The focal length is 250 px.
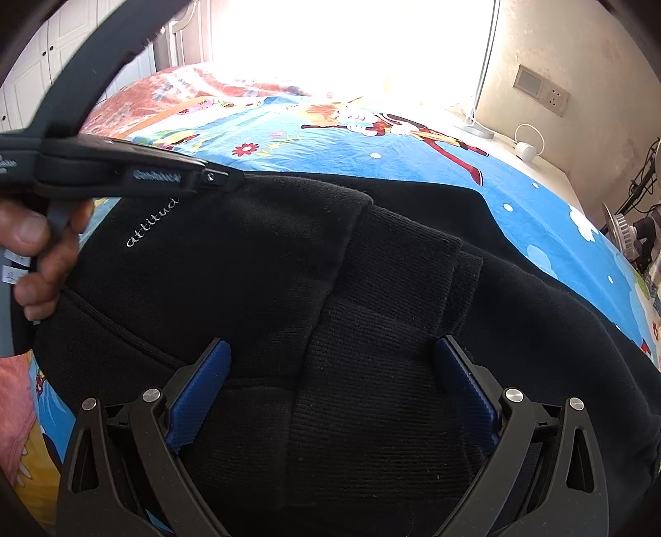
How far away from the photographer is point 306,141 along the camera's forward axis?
28.3 centimetres

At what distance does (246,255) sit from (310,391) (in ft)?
0.23

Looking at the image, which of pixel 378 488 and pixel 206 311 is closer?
pixel 378 488

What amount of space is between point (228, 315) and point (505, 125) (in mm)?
830

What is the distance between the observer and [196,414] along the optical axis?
67 mm

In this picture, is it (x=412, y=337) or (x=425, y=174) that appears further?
(x=425, y=174)

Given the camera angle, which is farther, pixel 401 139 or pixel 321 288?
pixel 401 139

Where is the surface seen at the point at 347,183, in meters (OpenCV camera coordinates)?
(0.011, -0.067, 0.180)

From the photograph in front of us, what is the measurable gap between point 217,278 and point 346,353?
0.235ft

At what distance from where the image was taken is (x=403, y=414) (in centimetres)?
8.6

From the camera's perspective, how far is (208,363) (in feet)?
0.27

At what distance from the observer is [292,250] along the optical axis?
121 mm

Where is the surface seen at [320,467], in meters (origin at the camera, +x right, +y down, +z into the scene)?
(-0.004, 0.068, 0.071)

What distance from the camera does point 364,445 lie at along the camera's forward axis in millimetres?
77

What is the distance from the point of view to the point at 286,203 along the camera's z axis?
0.13 meters

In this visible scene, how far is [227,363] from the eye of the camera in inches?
3.80

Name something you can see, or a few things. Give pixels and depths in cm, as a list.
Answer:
- pants (289, 248): 12.2 cm

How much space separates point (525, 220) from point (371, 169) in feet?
0.61
